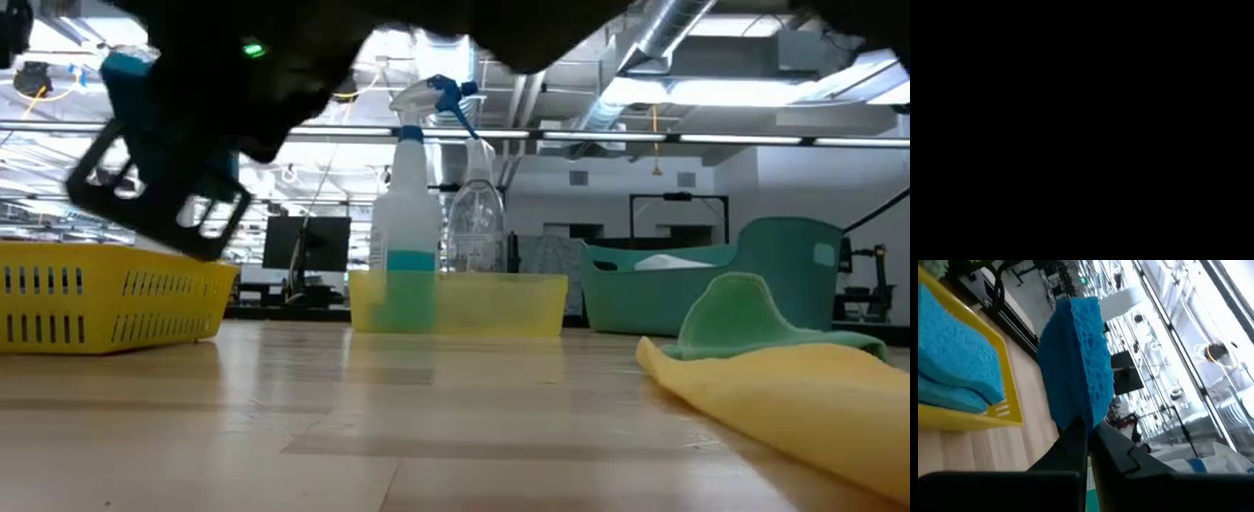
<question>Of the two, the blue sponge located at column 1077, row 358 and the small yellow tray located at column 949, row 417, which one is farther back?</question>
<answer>Farther: the small yellow tray</answer>
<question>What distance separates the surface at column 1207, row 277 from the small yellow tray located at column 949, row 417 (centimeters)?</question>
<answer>Estimated: 405 cm.</answer>
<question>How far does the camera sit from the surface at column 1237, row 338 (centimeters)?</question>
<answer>Depth: 322 cm.</answer>
